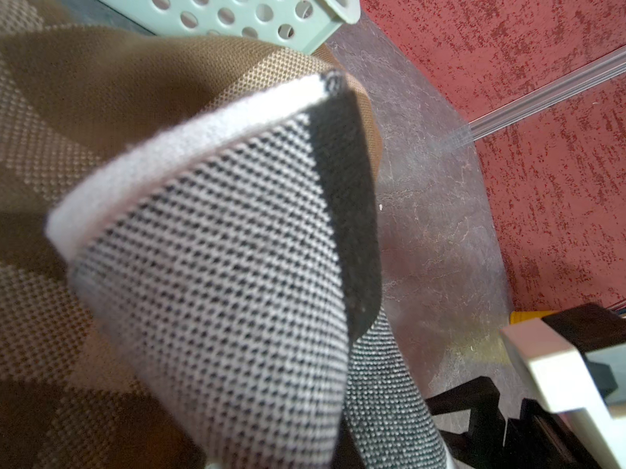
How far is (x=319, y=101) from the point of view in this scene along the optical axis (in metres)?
0.054

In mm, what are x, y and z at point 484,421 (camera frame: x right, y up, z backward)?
(128, -132, -210)

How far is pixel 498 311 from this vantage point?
1.602 feet

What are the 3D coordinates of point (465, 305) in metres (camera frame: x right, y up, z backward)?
(0.214, -0.093, -0.390)

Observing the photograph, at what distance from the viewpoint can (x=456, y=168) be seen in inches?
20.19

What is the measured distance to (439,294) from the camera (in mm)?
337

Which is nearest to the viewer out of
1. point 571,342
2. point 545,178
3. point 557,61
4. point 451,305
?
point 571,342

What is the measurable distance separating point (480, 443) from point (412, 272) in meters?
0.144

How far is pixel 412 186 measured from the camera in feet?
1.174

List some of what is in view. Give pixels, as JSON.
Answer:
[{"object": "scarf", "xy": [225, 285]}]

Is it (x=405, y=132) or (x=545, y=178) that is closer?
(x=405, y=132)

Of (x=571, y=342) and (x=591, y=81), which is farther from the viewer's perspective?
(x=591, y=81)

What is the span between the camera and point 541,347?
5.58 inches

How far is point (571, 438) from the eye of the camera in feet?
0.573

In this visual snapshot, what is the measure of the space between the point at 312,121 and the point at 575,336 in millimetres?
170

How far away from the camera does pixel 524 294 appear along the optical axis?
2.021 ft

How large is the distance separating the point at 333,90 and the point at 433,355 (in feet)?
1.000

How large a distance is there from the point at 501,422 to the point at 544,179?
595mm
